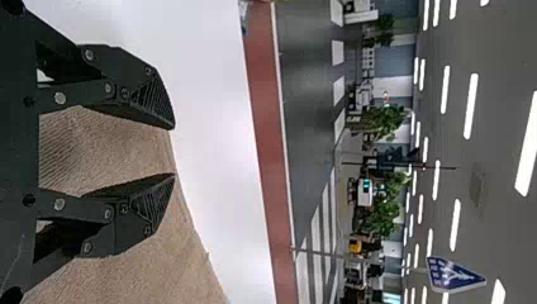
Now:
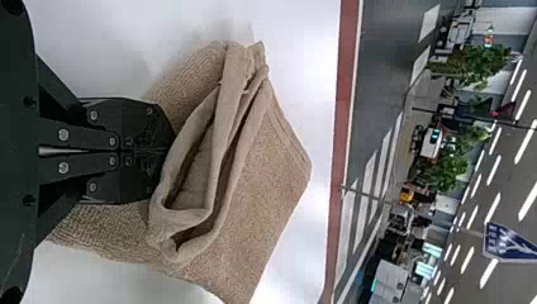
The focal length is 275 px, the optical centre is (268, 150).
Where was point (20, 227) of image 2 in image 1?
on the gripper
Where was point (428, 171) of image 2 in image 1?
[369, 219]
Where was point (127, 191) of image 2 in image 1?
moved
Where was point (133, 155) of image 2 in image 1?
moved
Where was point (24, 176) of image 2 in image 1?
on the gripper
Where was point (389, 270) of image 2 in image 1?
out of view
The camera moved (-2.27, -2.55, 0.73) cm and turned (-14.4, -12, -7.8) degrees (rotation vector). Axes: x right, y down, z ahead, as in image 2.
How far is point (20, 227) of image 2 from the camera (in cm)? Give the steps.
Same point in image 1: it moves with the camera, so can't triangulate
Depth: about 10.4 cm
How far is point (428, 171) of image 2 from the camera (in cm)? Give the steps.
Same point in image 1: (369, 219)
Lens distortion: small
With the camera's turn undone = (369, 219) rotated by (14.4, 12, 7.8) degrees = (429, 170)
Shift in x = 429 - 428 = 1 px, too small to triangulate
Depth: about 825.7 cm
